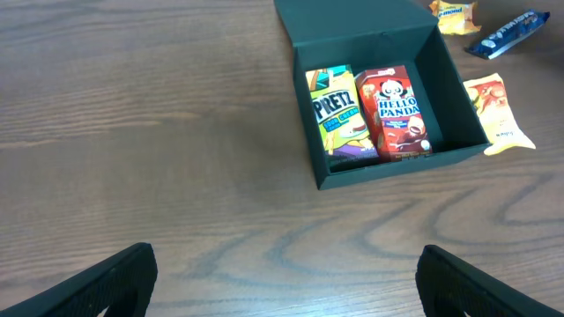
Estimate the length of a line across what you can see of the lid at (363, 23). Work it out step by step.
Actual size ≈ 20.8 cm
Edge pixels: (284, 23), (436, 23)
Size in pixels = 436 - 284 = 152 px
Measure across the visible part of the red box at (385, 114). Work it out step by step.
Actual size ≈ 6.7 cm
Edge pixels: (367, 120), (417, 106)
Size in pixels = sqrt((417 - 367)^2 + (120 - 106)^2) = 52 px
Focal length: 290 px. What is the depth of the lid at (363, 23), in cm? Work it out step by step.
Depth = focal length * actual size / size in pixels = 290 * 20.8 / 152 = 39.7 cm
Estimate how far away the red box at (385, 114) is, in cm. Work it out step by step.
Depth = focal length * actual size / size in pixels = 290 * 6.7 / 52 = 37.4 cm
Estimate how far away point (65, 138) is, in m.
0.422
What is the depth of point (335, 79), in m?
0.409
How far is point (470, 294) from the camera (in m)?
0.069
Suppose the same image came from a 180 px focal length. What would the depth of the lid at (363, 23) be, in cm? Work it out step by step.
Depth = focal length * actual size / size in pixels = 180 * 20.8 / 152 = 24.6 cm
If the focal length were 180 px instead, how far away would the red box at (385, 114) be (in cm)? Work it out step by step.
Depth = focal length * actual size / size in pixels = 180 * 6.7 / 52 = 23.2 cm
